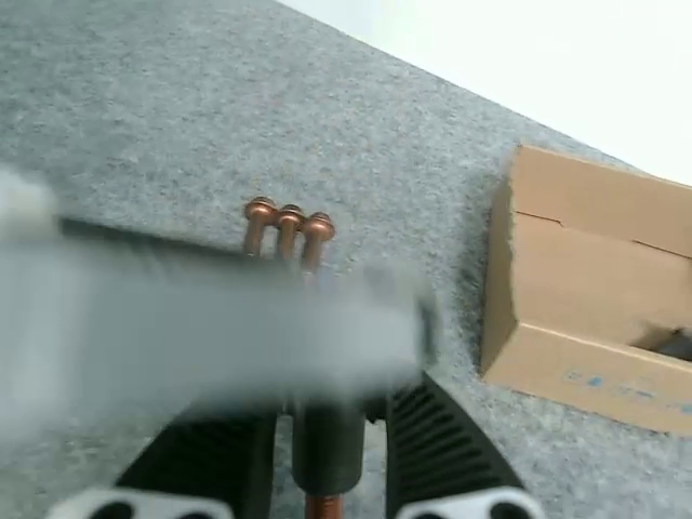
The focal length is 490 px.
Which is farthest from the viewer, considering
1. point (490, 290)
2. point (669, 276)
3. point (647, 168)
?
point (647, 168)

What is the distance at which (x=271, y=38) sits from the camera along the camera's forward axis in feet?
1.63

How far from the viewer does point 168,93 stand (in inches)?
15.42

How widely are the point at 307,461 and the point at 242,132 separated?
303 mm

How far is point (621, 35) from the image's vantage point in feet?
1.24

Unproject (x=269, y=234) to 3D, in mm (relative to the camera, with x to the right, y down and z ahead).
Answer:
(-54, -16, 297)

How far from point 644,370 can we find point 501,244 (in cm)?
9.3

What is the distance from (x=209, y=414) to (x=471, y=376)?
0.593 feet

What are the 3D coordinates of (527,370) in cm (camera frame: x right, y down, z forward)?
(8.0, 5.2, 23.0)

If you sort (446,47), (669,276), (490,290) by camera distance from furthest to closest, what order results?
(446,47) → (669,276) → (490,290)

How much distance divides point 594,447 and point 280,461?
5.73 inches

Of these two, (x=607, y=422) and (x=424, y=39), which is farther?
(x=424, y=39)

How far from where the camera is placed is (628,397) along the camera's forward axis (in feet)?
0.74

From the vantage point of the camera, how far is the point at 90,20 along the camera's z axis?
1.525 ft

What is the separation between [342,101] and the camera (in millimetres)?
428

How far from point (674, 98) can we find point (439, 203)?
0.684ft

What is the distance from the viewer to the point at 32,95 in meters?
0.36

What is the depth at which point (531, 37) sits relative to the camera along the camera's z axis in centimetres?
42.0

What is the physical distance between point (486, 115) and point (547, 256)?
18.7 centimetres

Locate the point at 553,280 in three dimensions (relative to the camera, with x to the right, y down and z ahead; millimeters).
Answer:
(121, 13, 304)

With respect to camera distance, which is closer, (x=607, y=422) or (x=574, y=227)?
(x=607, y=422)

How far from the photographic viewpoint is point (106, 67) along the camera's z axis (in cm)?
40.7

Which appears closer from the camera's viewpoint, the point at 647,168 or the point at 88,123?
the point at 88,123
